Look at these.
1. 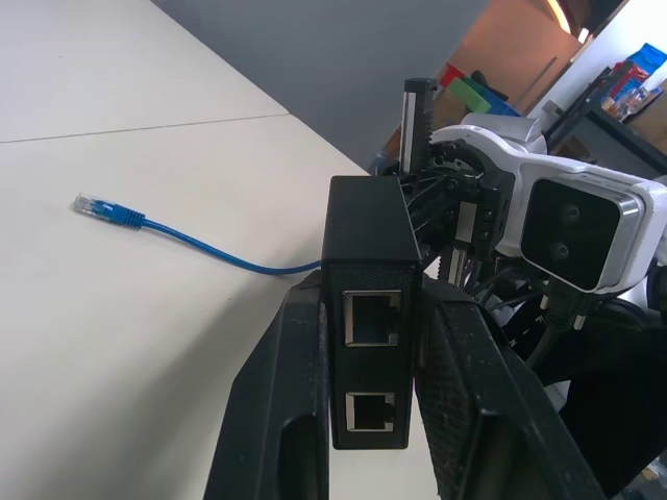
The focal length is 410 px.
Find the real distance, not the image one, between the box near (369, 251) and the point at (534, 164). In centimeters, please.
12.3
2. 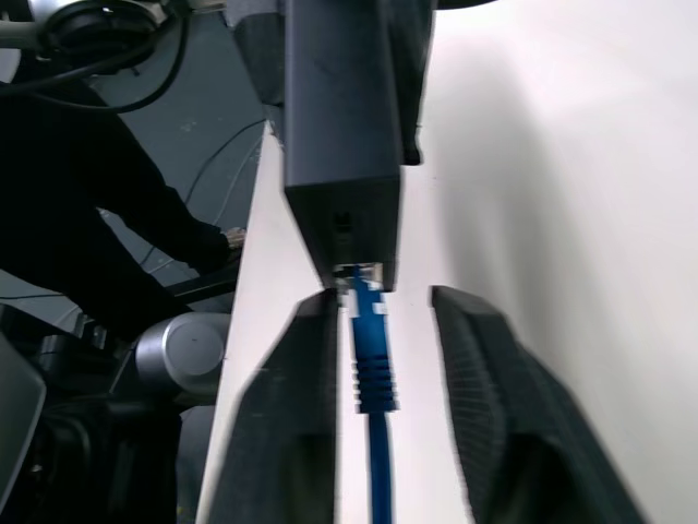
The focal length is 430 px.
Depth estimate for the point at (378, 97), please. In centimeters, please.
7.1
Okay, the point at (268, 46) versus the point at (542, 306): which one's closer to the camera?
point at (268, 46)
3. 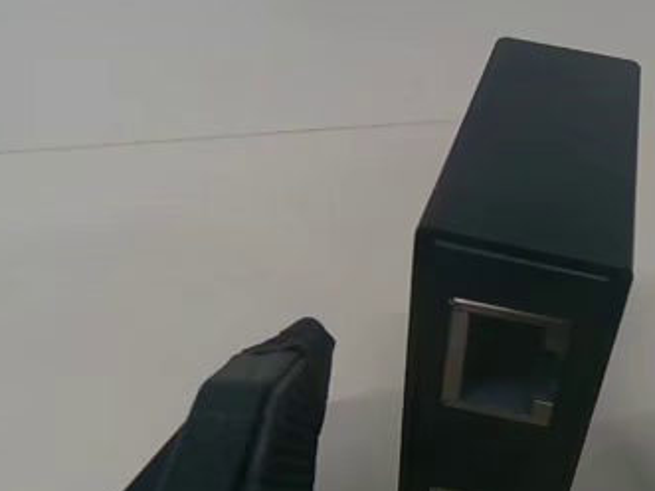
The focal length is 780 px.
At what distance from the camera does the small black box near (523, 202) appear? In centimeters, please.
8.1
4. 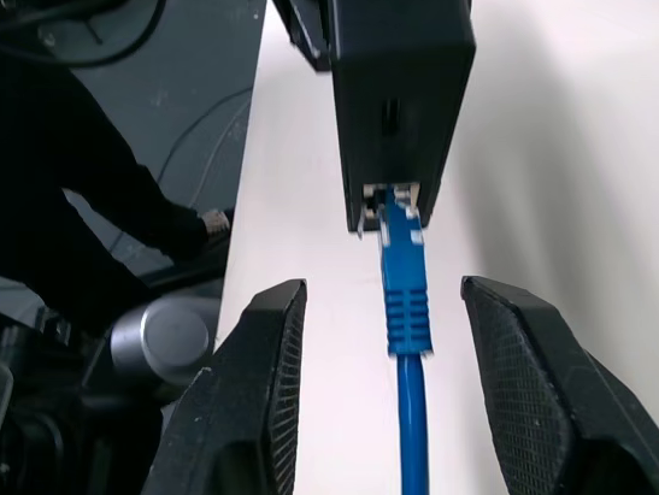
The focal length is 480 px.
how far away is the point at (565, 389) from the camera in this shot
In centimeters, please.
6.1
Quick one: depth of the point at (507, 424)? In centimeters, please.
7.6
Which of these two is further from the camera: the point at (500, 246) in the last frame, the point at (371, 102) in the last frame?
point at (500, 246) in the last frame
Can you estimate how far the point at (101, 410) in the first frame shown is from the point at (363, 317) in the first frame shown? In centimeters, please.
14.8
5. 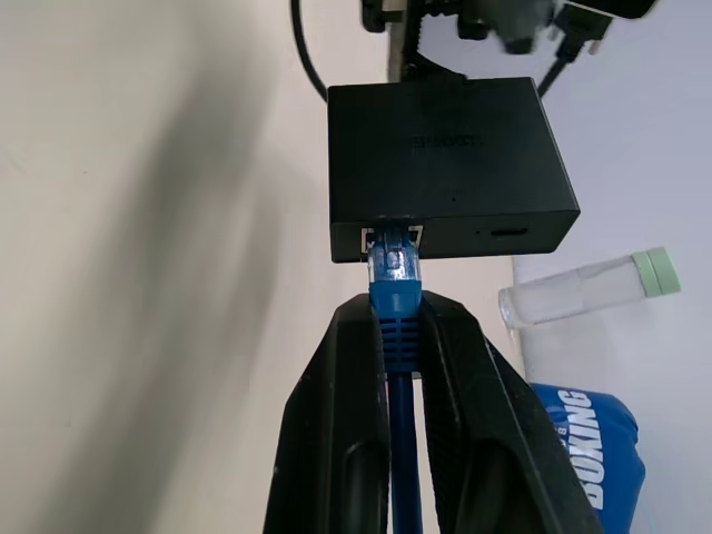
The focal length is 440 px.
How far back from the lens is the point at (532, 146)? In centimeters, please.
11.4
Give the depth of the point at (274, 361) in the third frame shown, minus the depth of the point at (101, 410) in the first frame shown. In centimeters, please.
-8.3
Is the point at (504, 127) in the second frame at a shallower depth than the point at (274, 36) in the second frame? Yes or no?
No.
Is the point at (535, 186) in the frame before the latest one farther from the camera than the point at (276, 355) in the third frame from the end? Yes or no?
Yes.
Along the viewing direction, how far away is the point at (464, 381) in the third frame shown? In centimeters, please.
8.2
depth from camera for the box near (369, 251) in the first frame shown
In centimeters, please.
8.3
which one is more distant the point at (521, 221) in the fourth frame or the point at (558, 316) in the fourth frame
point at (521, 221) in the fourth frame
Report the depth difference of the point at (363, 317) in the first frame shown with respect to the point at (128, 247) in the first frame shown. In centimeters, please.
-16.3
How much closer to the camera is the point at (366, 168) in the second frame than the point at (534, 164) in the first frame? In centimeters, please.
10.5
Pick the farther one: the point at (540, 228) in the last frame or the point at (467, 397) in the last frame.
point at (540, 228) in the last frame
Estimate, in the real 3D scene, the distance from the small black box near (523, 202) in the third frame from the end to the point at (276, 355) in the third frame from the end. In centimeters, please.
3.4
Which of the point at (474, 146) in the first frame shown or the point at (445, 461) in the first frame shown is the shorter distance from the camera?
point at (445, 461) in the first frame shown
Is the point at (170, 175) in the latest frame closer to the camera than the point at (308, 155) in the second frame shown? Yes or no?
No.
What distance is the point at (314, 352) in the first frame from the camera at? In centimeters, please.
6.6
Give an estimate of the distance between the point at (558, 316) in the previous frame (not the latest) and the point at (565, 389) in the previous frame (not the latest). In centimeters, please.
1.5
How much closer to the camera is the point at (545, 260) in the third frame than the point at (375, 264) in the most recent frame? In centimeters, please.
2.7
